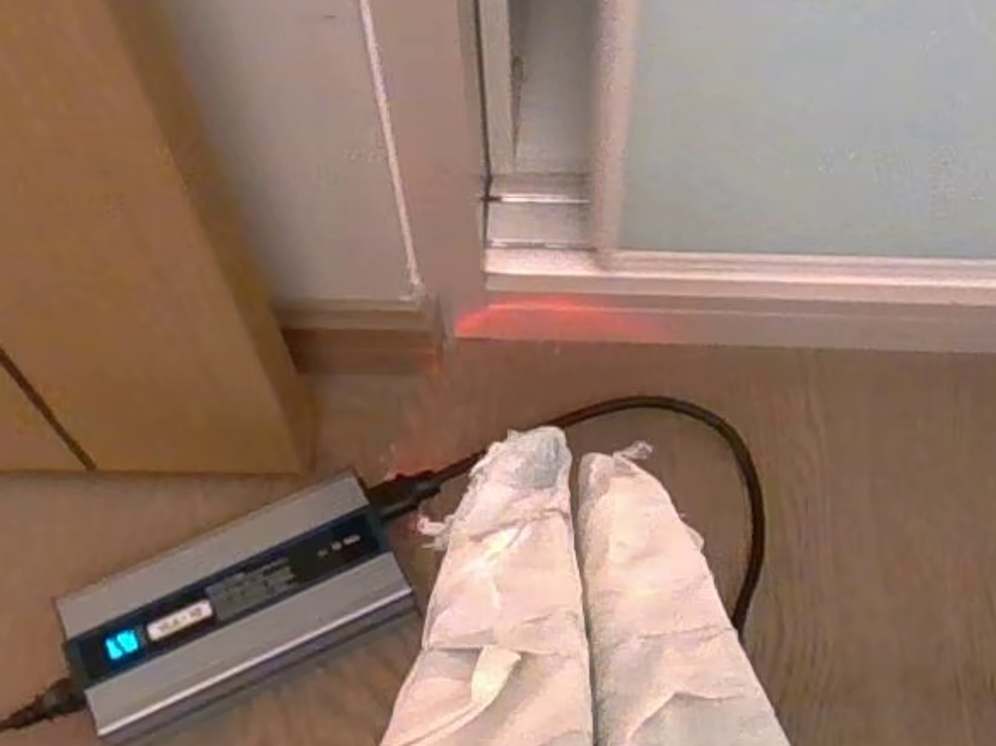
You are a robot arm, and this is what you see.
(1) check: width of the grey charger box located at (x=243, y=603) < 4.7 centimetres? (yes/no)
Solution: no
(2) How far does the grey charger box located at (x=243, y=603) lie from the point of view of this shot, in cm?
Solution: 74.9
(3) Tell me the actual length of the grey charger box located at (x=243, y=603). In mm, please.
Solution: 224
